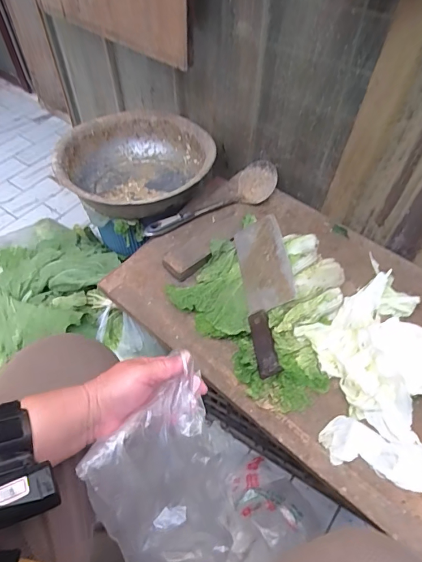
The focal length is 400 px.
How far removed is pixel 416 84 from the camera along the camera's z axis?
23.65 inches

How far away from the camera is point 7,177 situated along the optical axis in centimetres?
137.1

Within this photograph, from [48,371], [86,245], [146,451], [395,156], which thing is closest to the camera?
[146,451]

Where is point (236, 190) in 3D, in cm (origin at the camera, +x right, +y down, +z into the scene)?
(5.5, -19.6, 87.1)

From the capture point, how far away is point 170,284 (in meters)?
0.738

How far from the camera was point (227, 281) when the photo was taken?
719 mm

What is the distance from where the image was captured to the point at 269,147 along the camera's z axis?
2.781ft

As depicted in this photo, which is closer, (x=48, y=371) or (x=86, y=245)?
(x=48, y=371)

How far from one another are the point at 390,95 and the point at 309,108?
0.472 ft

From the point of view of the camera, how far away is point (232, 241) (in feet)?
2.516

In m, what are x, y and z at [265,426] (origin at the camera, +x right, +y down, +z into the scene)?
(0.080, 0.215, 0.596)

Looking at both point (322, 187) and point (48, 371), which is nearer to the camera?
point (48, 371)

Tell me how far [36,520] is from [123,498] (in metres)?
0.095

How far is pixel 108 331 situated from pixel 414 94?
0.662m

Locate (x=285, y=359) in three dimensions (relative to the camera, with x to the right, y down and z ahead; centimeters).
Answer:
(11.9, 12.6, 64.4)

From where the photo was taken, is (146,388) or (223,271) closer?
(146,388)

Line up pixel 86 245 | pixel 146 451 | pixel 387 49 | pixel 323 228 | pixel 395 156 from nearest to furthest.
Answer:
pixel 146 451, pixel 387 49, pixel 395 156, pixel 323 228, pixel 86 245

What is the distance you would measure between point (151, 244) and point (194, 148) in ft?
0.901

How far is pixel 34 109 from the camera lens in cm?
160.6

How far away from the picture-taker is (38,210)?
129.0 cm

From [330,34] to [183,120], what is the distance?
405mm

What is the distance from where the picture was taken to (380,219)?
2.604 ft

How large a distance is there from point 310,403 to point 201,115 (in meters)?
0.651
